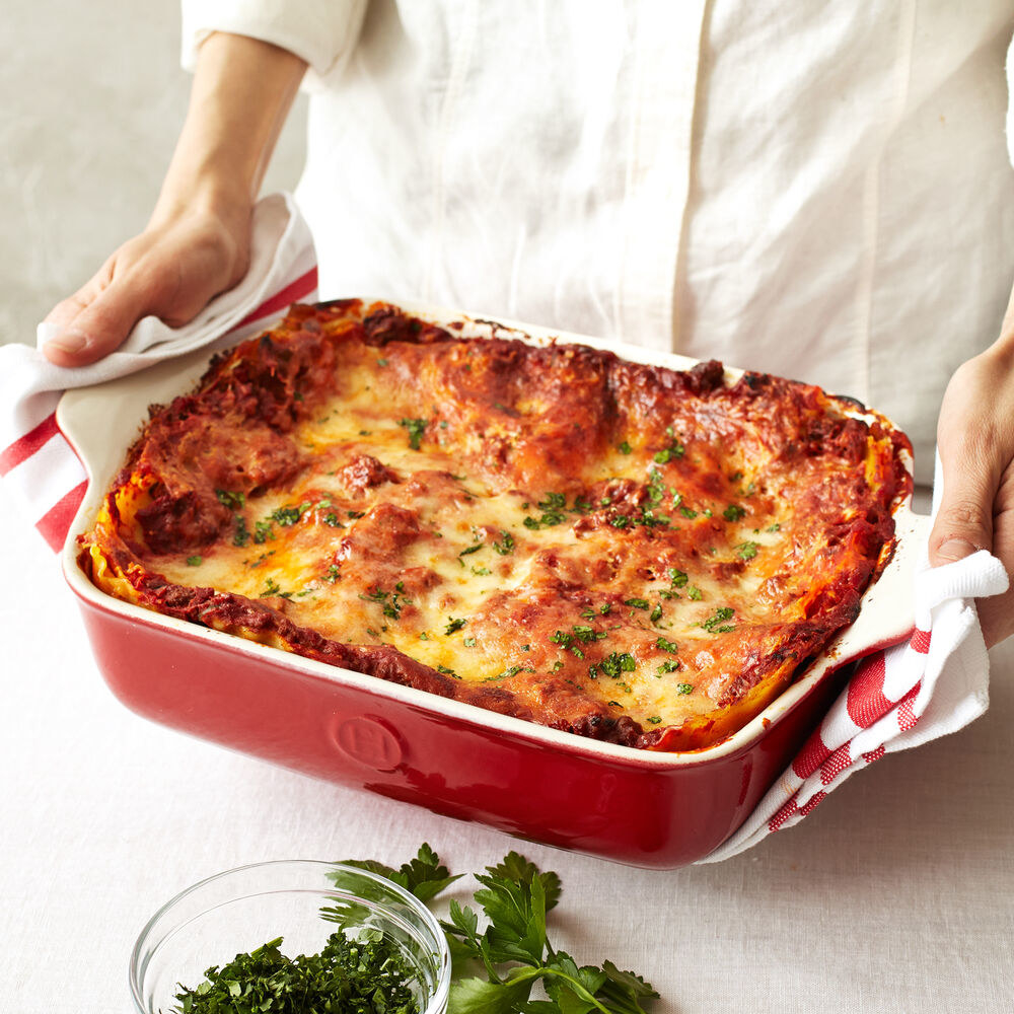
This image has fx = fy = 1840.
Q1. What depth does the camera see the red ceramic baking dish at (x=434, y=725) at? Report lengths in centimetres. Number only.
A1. 76.2

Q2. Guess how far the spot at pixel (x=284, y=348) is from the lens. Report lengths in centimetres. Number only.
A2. 101.0

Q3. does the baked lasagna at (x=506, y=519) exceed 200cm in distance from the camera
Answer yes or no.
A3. No.

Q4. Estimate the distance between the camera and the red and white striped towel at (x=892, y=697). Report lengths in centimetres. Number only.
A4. 75.9

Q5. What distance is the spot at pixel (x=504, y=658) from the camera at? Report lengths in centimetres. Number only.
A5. 81.8

